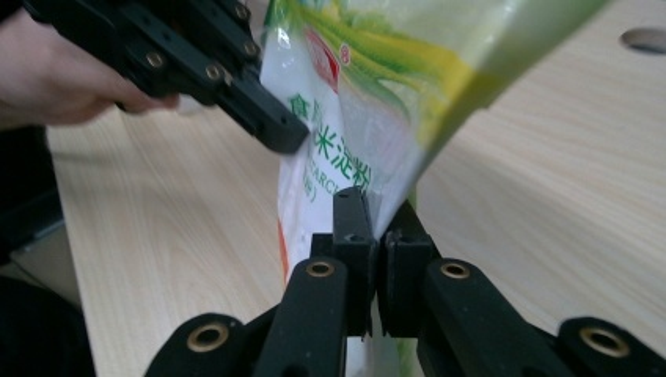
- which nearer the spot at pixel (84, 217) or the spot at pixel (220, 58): spot at pixel (220, 58)
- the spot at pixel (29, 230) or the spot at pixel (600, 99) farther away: spot at pixel (29, 230)
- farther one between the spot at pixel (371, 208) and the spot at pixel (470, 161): spot at pixel (470, 161)
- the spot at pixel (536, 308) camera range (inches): 7.4
